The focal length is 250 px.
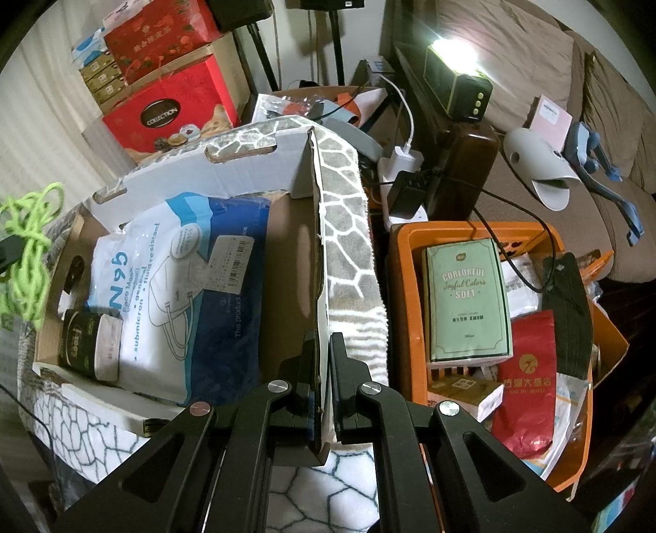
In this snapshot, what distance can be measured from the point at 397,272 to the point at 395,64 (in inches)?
28.22

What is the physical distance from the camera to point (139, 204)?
0.179 m

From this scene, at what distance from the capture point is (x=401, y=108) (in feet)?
1.558

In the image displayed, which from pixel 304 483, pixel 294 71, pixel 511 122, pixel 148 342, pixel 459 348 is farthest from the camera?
pixel 294 71

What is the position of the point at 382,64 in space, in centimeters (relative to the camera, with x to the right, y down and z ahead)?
(19.4, -65.9, 58.2)

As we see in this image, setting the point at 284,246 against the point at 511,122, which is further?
the point at 511,122

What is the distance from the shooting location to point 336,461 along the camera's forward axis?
0.374ft

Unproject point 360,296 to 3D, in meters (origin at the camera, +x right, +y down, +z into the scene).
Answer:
(0.026, 0.016, 0.168)

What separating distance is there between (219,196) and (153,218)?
6.7cm

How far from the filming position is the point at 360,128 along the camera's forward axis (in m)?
0.490

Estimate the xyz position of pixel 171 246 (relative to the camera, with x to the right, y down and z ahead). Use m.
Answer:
(-0.115, -0.021, 0.169)

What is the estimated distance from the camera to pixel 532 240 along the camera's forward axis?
9.70 inches

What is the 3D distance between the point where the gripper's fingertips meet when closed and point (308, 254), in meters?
0.065

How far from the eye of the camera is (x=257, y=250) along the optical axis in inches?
6.22

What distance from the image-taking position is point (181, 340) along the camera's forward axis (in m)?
0.141

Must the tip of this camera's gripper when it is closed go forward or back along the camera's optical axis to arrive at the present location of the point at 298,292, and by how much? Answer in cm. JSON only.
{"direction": "forward", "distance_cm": 3.0}

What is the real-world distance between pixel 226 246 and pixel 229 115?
20.80 inches

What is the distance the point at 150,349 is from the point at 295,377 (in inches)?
5.02

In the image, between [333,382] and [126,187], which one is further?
[126,187]

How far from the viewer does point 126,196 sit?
170 mm

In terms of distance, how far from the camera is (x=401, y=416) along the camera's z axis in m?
0.062

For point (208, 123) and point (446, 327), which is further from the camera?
point (208, 123)

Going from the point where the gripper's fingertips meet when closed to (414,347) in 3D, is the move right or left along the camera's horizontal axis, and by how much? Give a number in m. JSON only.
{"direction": "right", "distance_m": 0.080}

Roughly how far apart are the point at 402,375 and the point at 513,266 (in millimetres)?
168

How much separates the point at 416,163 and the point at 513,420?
0.389 meters

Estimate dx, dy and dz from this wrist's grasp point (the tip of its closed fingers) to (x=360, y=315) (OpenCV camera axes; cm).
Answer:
(2.4, -0.8, 3.3)

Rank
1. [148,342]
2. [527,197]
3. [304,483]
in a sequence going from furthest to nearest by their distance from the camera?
[527,197] > [148,342] > [304,483]
